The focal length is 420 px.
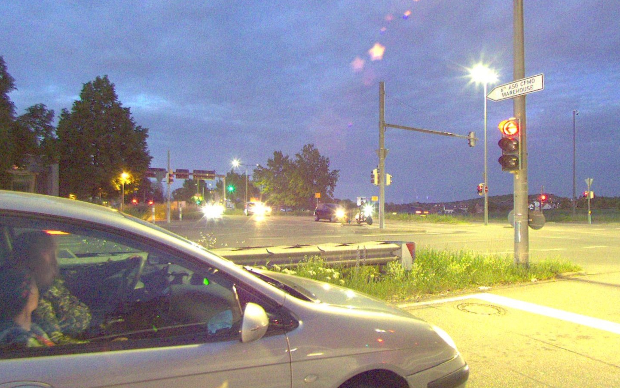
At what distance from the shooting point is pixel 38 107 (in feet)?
101

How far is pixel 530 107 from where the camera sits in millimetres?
9718

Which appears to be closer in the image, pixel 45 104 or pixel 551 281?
pixel 551 281

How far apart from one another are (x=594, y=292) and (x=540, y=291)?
94 centimetres

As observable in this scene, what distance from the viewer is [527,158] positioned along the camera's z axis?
31.5ft

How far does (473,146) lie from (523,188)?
66.3 ft

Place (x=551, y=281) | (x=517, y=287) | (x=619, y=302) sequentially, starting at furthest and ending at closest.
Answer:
(x=551, y=281)
(x=517, y=287)
(x=619, y=302)

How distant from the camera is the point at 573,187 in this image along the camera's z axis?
49672mm

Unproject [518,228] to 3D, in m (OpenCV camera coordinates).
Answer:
(4.76, 0.75, 9.65)

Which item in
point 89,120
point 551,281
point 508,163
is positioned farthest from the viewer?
point 89,120

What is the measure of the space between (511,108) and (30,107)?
32.2 m

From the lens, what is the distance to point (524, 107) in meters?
9.71

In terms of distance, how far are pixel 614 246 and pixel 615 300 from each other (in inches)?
482

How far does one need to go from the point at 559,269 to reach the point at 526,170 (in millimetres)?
2231

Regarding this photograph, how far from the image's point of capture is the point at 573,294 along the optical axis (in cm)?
726

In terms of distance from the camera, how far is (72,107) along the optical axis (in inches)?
1554

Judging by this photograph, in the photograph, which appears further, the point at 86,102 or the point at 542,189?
the point at 542,189

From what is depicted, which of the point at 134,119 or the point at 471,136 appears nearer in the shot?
the point at 471,136

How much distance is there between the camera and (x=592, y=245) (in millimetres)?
16668

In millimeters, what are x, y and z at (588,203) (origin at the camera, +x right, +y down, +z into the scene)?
(25274, 840, 38412)

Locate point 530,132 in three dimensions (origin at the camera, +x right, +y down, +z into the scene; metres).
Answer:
(5.06, -1.35, 9.75)

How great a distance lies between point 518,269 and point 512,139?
273 centimetres

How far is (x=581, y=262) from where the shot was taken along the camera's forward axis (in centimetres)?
1150
